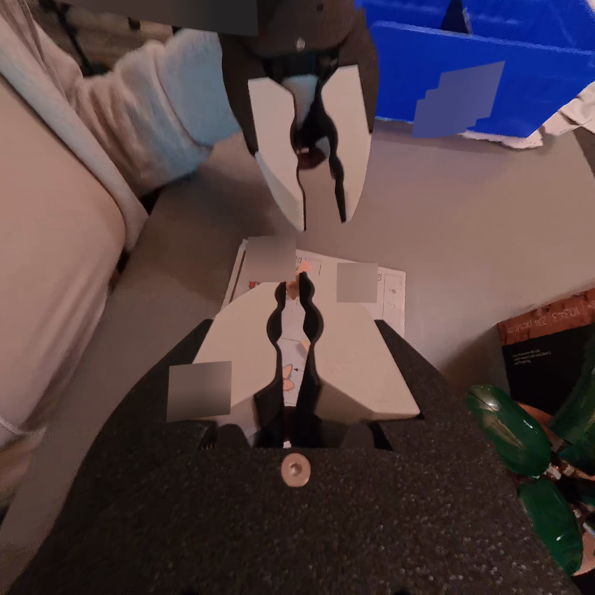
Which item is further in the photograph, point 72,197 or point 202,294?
point 202,294

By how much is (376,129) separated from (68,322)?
0.422 m

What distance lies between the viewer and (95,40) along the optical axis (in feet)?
5.191

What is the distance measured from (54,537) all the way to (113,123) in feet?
1.022

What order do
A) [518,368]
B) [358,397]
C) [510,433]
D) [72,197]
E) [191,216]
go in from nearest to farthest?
[358,397] → [510,433] → [72,197] → [518,368] → [191,216]

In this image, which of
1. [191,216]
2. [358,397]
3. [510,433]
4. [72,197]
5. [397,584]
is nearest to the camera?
[397,584]

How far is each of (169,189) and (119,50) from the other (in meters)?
2.139

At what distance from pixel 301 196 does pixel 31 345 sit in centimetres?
19.4

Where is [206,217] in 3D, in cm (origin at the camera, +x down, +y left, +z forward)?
(-9.0, 10.2, 27.8)

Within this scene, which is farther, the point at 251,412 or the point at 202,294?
the point at 202,294

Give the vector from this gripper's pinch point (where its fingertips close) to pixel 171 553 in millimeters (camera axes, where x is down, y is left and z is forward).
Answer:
(51, 18, -104)

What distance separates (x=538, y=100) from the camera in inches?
12.54

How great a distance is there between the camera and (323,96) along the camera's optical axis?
6.14 inches

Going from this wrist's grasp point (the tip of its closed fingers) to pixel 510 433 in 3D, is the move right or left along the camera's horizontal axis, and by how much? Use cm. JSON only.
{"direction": "right", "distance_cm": 11.3}

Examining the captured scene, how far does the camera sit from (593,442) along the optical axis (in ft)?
0.406

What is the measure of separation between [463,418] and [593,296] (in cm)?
20.4

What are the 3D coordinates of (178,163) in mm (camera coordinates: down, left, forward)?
(-144, 128, 268)

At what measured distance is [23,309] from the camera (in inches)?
5.98

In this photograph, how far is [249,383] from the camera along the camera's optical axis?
0.070m

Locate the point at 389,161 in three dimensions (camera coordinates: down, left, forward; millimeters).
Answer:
(-182, -123, 334)

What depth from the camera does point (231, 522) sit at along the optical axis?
43 millimetres

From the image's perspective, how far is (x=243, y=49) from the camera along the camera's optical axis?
149 mm

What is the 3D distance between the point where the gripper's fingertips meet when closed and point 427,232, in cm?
22.4

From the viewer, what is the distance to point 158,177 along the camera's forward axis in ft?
0.913

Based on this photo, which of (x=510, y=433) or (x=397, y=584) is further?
(x=510, y=433)

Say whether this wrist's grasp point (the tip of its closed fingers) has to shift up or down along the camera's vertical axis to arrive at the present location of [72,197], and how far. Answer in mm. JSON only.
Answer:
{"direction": "up", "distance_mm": 63}

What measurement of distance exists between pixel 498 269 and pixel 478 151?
0.195 meters
